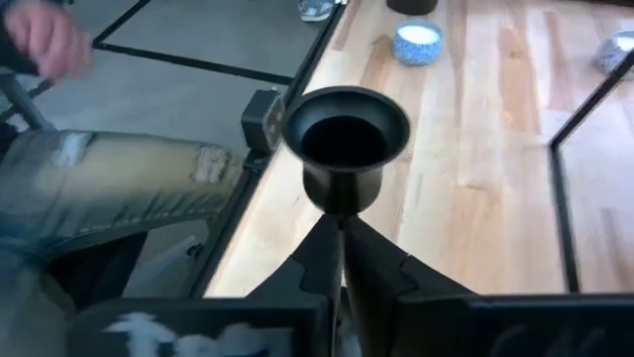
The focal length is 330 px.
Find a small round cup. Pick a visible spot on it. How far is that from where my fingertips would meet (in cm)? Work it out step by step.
Where the fingertips would meet: at (347, 233), depth ≈ 10.9 cm
Small round cup: at (417, 51), depth ≈ 40.2 cm
Ahead = object depth − fingertip depth = 40.2 − 10.9 = 29.3 cm
Right of the fingertips ≈ 11.6 cm
Down from the fingertips ≈ -17.7 cm
Distance = √(ahead² + right² + down²) = √(29.3² + 11.6² + (-17.7)²) = 36.1 cm
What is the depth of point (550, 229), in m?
0.285
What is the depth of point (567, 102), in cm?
38.0
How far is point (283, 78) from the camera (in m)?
1.640
